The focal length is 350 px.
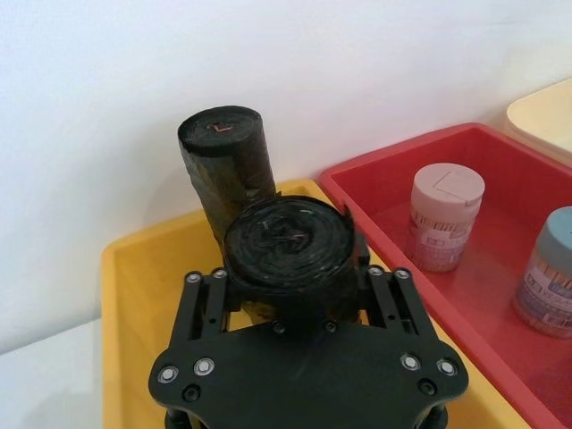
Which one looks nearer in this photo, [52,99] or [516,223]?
[52,99]

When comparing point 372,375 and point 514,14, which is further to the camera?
point 514,14

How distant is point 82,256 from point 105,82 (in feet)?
0.47

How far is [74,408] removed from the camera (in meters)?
0.25

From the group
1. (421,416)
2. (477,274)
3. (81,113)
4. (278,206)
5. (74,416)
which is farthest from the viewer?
(477,274)

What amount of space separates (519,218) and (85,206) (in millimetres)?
378

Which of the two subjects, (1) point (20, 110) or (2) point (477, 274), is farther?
(2) point (477, 274)

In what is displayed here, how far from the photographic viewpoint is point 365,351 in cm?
10.6

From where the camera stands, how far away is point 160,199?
28.3 cm

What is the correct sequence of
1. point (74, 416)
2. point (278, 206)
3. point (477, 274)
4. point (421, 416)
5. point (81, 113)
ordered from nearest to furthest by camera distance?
point (421, 416)
point (278, 206)
point (81, 113)
point (74, 416)
point (477, 274)

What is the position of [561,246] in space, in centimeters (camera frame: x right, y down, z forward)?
(16.8, 1.9, 21.1)

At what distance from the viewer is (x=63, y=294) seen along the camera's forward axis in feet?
0.96

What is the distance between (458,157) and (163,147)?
29.5cm

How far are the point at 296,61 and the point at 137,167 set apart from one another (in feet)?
0.46

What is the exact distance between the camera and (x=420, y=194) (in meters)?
0.27

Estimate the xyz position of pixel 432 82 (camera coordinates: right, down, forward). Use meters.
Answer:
(0.136, -0.123, 0.323)

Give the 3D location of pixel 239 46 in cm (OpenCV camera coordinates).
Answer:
(-3.0, -11.1, 23.1)

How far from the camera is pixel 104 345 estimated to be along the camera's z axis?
209 mm

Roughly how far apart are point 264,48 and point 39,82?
5.47 inches

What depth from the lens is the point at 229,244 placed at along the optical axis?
0.461ft

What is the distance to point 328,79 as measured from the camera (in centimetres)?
27.2

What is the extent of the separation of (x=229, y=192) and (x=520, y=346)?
0.766 feet

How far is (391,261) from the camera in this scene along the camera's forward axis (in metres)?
0.23
